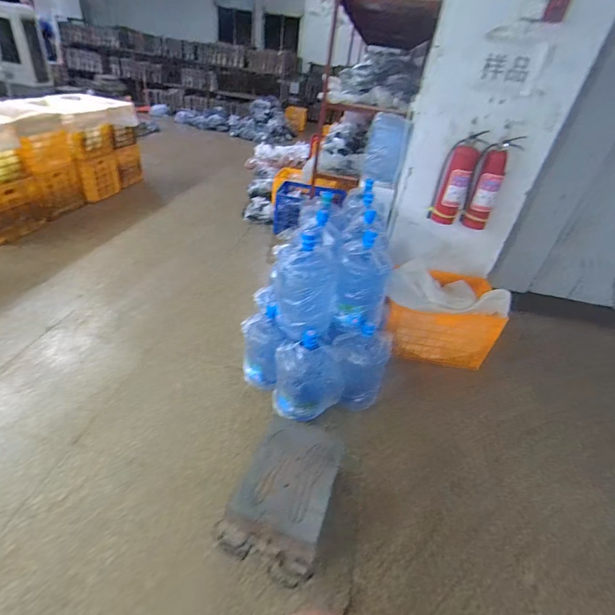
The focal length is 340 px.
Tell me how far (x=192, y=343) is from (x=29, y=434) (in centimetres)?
83.8

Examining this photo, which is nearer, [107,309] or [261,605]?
[261,605]

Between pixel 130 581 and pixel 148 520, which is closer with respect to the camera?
pixel 130 581

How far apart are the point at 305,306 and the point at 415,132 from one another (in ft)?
4.997

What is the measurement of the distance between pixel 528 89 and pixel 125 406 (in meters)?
2.634

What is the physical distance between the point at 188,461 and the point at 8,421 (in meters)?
0.844

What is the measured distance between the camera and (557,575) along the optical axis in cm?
126.9

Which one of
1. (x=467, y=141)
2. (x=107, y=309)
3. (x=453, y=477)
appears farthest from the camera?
(x=107, y=309)

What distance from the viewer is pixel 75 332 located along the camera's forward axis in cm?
205.2

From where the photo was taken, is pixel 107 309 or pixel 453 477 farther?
pixel 107 309

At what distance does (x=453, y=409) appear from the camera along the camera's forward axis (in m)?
1.856

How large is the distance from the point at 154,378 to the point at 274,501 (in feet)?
3.484

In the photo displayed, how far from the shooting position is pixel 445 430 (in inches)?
70.11

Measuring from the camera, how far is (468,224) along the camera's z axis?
2168 millimetres

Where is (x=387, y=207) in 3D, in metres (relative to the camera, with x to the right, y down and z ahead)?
(0.585, -0.734, 2.504)

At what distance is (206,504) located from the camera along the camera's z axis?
1.348 meters

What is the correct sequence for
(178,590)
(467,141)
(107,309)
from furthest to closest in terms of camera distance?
(107,309), (467,141), (178,590)

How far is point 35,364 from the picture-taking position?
1858 mm

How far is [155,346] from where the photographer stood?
79.47 inches

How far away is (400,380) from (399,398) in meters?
0.411

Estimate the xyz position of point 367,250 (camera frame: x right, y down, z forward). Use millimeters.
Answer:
(267, -252, 1524)

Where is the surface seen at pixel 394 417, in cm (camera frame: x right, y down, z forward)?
(46.7, 58.6, 183.2)

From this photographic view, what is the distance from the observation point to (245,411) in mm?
1724
